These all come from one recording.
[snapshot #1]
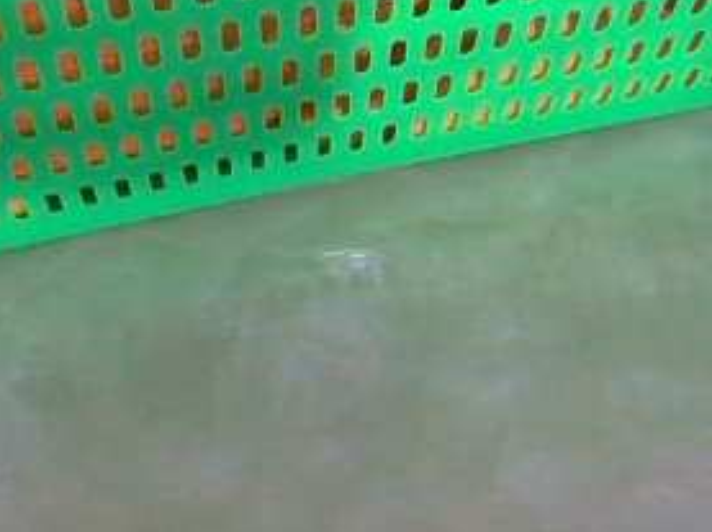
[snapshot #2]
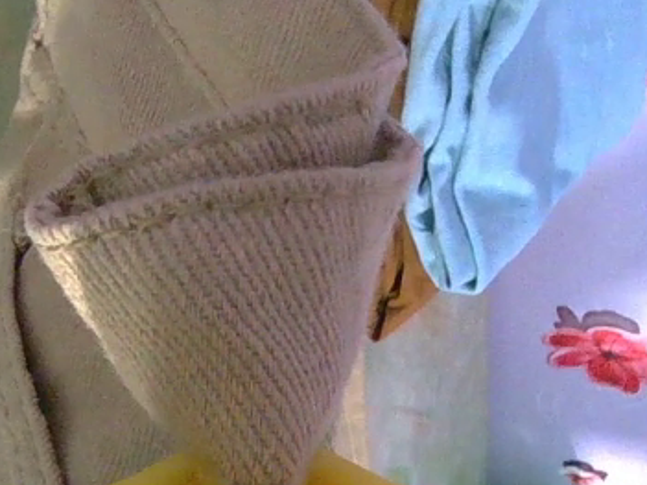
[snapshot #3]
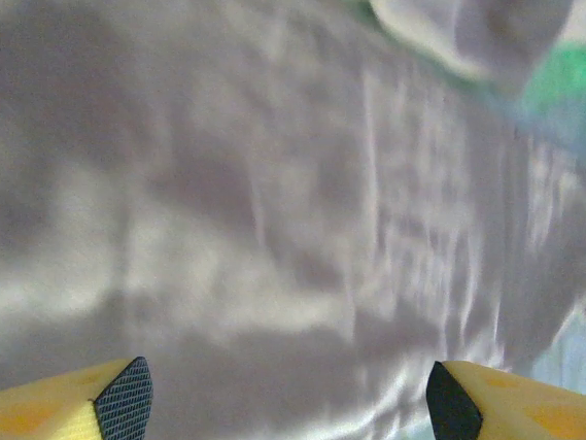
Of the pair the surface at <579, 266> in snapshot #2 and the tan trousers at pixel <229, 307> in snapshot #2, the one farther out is the surface at <579, 266> in snapshot #2.
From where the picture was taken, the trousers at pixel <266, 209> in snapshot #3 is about 19.0cm away.
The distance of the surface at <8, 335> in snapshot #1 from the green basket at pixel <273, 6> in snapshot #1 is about 8.9cm.
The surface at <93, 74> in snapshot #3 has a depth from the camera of 14.0cm.
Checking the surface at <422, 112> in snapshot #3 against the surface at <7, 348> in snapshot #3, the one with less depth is the surface at <7, 348> in snapshot #3.
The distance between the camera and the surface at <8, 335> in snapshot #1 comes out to 20.9cm.
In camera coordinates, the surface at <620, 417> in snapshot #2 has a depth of 74.0cm.
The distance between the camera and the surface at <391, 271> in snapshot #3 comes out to 25.6cm.
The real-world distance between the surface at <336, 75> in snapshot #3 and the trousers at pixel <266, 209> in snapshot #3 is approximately 8.8cm.
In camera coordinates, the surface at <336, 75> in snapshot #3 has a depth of 22.2cm.
